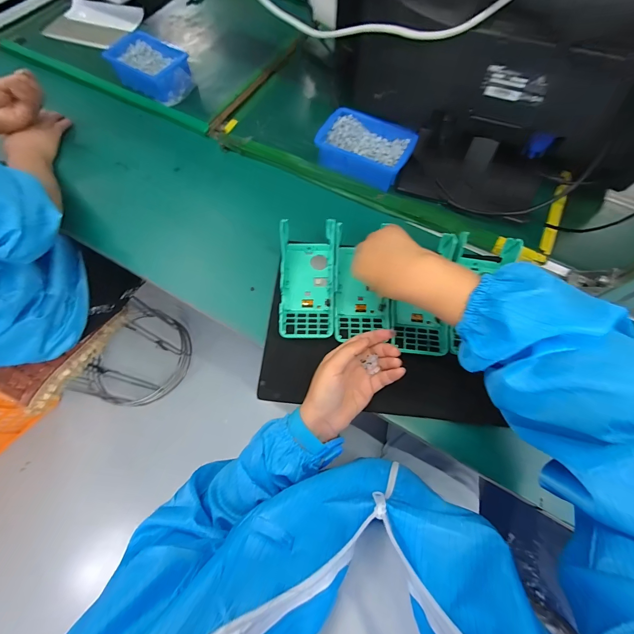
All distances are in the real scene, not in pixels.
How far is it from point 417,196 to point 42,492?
4.720 ft

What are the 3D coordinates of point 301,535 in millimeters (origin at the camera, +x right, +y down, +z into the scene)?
(-13, 191, 270)

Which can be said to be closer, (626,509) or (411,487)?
(626,509)

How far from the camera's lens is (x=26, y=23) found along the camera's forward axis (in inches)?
27.57

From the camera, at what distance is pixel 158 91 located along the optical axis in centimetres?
58.4

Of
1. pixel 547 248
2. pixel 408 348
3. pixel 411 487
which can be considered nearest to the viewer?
pixel 411 487

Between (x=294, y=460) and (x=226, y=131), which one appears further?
(x=226, y=131)

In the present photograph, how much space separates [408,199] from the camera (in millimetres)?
496

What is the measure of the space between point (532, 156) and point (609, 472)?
43.8cm

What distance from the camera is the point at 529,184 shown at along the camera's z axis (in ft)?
1.553

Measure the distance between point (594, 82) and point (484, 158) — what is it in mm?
133

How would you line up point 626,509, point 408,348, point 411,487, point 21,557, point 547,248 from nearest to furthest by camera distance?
point 626,509
point 411,487
point 408,348
point 547,248
point 21,557

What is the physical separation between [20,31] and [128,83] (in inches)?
14.61

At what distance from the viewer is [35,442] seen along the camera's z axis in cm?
105.3

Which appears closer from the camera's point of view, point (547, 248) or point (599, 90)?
point (599, 90)

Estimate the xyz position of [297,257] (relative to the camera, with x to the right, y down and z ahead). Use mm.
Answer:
(-30, -94, 472)

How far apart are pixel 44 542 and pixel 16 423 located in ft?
1.298

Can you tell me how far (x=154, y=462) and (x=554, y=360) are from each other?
128.9 centimetres

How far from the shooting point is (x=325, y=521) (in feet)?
0.932

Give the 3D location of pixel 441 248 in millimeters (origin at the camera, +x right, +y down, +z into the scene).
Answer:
(182, -101, 444)

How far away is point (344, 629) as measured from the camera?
0.698 feet

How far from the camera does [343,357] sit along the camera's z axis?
35.5 centimetres

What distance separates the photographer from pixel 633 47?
1.060 feet
